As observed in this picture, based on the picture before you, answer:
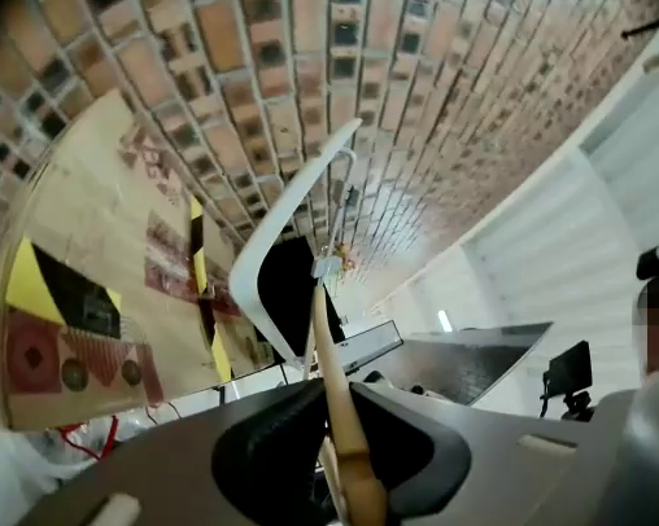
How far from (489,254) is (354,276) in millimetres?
1607

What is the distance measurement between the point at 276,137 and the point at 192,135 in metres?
0.164

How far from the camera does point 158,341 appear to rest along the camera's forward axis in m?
0.175

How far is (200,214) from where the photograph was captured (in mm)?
416

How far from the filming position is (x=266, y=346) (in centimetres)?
53.6

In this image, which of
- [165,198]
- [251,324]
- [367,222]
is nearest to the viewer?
[165,198]

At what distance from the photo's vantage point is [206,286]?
353 millimetres

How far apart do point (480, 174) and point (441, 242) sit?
933 mm

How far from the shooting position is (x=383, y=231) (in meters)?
0.985

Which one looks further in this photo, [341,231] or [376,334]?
[376,334]

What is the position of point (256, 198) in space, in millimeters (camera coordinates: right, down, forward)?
(-194, -174, 503)

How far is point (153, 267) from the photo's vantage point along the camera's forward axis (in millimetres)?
217

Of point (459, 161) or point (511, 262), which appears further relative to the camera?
point (511, 262)

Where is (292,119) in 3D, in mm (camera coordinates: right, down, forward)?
(-73, -287, 350)

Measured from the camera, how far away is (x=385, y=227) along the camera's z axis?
3.141 ft

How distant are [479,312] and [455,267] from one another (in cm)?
69.5

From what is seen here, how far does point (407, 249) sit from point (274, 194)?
3.856 ft

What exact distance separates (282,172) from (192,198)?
0.217 meters

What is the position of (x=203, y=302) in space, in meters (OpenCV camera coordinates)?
(-0.233, 0.068, 0.319)

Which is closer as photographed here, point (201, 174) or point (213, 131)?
point (213, 131)

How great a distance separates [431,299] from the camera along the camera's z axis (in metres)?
3.242

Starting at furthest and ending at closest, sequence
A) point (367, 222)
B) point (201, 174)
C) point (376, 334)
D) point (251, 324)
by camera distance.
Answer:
point (376, 334) → point (367, 222) → point (251, 324) → point (201, 174)

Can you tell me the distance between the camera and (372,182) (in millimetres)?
611
